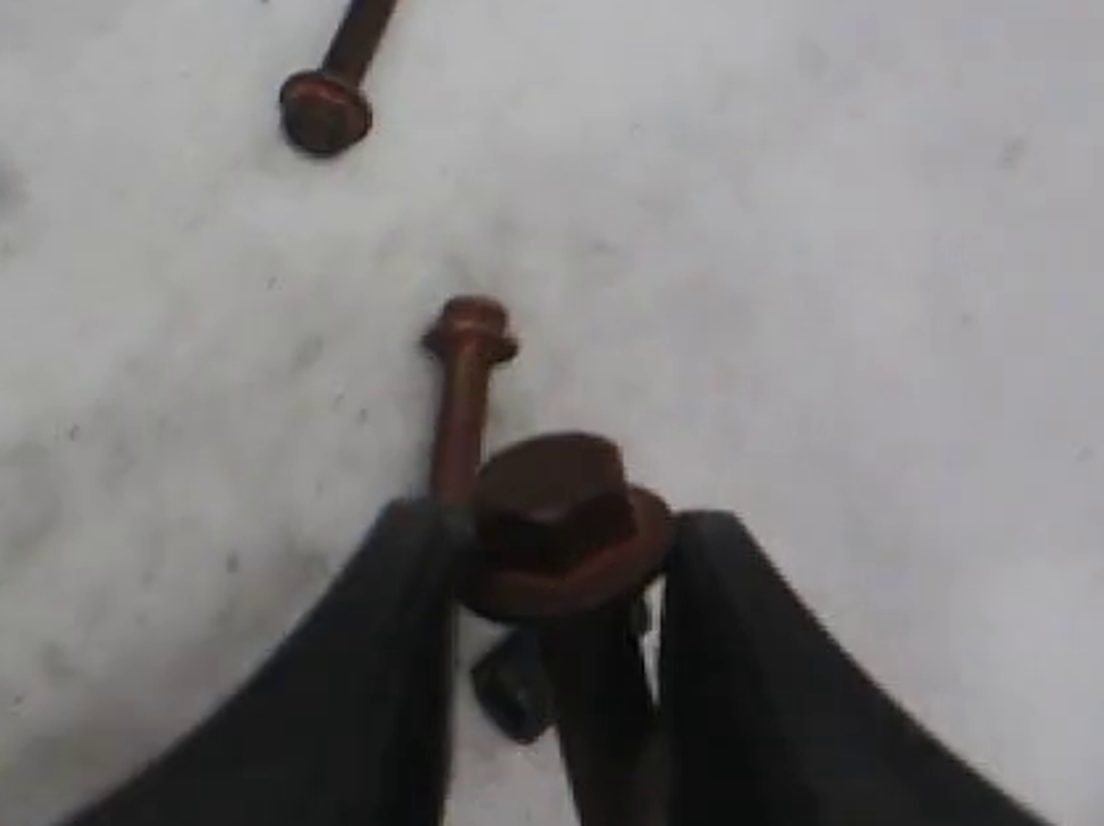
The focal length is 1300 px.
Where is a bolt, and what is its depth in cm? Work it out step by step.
Location: (471, 339)
Endpoints: (430, 473), (485, 297)
Size in the image = sqrt((485 - 430)**2 + (473 - 297)**2) = 184 px
Physical size ~ 4.0 cm
Depth = focal length * physical size / size in the image = 1300 * 4.0 / 184 = 28.3 cm
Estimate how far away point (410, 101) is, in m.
0.32
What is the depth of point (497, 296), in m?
0.30
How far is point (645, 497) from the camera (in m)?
0.11
